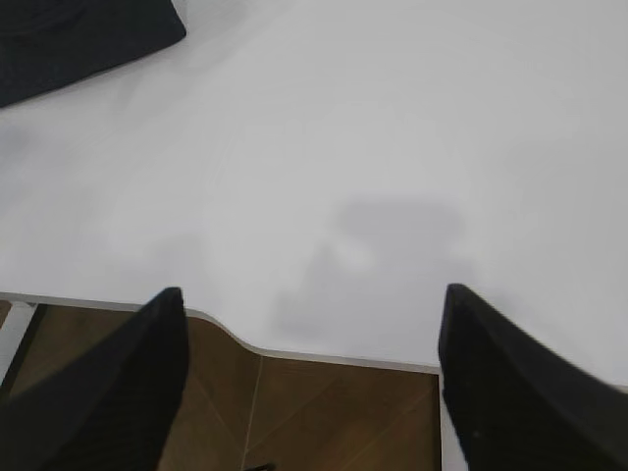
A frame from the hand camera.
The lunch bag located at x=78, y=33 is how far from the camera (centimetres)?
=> 46.3
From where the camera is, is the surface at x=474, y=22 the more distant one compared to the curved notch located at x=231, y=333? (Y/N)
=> Y
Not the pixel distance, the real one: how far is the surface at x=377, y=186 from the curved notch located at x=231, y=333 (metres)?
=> 0.175
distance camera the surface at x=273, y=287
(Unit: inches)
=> 14.7
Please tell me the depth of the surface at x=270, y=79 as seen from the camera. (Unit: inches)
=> 19.8
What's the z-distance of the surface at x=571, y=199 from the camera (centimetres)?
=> 40.9
